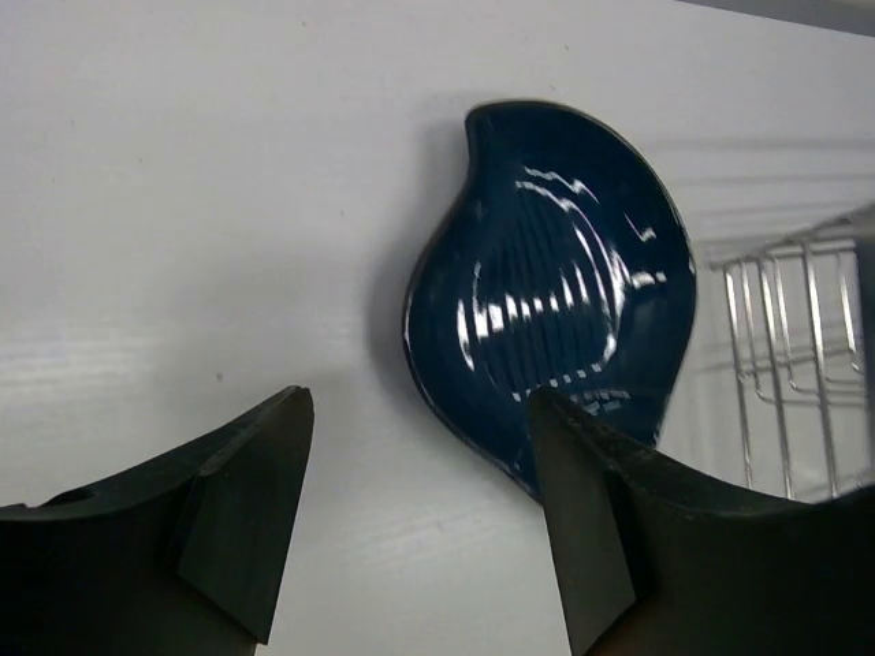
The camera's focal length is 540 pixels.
If you pull the dish rack at (797, 290) toward the centre of the photo, on which side of it are you, left or right?
a. right
b. left
Answer: b
Was the camera aimed too far left to have the dish rack at (797, 290) centred?
a. no
b. yes
Answer: b
